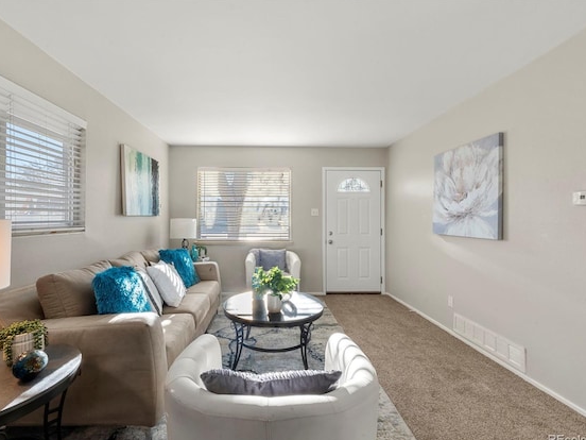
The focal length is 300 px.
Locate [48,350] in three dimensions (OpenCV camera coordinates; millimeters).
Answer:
(-1203, 638, 1380)

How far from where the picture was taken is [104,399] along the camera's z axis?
5.04 ft

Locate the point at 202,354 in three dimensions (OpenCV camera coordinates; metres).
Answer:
(-0.40, 0.59, 1.28)

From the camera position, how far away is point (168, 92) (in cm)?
267

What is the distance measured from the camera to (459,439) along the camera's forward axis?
170 cm

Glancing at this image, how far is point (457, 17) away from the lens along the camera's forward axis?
177 centimetres

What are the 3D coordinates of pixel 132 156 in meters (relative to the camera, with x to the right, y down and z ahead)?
(-1.78, -0.70, 3.17)

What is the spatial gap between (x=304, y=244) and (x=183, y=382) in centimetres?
388

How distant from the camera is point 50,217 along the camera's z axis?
2.04 meters

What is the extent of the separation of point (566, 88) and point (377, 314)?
9.23 ft

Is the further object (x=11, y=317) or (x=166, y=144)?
(x=166, y=144)

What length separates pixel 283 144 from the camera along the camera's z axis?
4.54 m

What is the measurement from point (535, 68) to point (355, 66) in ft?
4.27

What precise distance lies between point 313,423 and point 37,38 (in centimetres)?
263

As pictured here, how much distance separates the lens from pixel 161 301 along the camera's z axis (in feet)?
8.16

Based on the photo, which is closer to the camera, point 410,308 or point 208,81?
point 208,81

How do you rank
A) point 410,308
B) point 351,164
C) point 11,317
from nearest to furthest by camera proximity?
point 11,317
point 410,308
point 351,164

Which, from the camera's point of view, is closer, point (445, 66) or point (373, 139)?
point (445, 66)

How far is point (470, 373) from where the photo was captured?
2400mm

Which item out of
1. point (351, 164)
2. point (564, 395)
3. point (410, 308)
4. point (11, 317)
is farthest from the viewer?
point (351, 164)

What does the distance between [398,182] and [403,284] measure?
4.89 ft

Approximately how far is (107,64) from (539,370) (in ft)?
12.8

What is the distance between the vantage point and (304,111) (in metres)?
3.15
